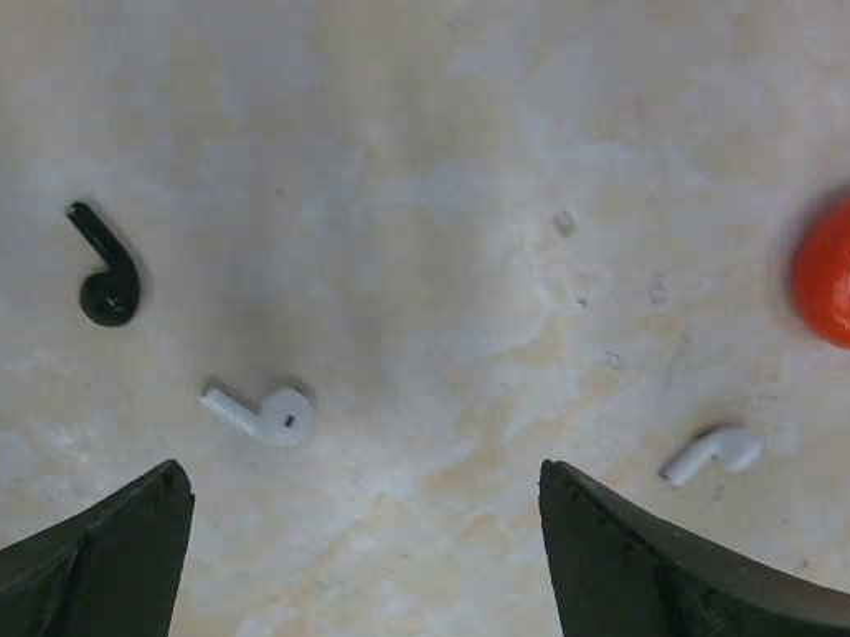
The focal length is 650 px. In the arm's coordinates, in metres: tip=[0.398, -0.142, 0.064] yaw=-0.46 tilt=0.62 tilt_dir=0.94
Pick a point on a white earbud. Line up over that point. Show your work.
White earbud: at (283, 421)
Where the gripper would land: (349, 418)
Gap right in the image ≈ -0.020 m
Gap up in the image ≈ 0.000 m
Image right, in the arm's axes = (cos(yaw), sin(yaw)) = (cos(-0.46), sin(-0.46)) = (0.896, -0.444)
Image up, in the arm's axes = (-sin(yaw), cos(yaw)) = (0.444, 0.896)
Move = gap right · image right + gap up · image up = -0.020 · (0.896, -0.444) + 0.000 · (0.444, 0.896) = (-0.018, 0.009) m
Target = tip + move = (0.398, -0.142) + (-0.018, 0.009) = (0.380, -0.133) m
Length of the move = √((-0.018)² + 0.009²) = 0.02012 m
Lined up already (within 0.02 m)? 0.02012 ≥ 0.02, so no
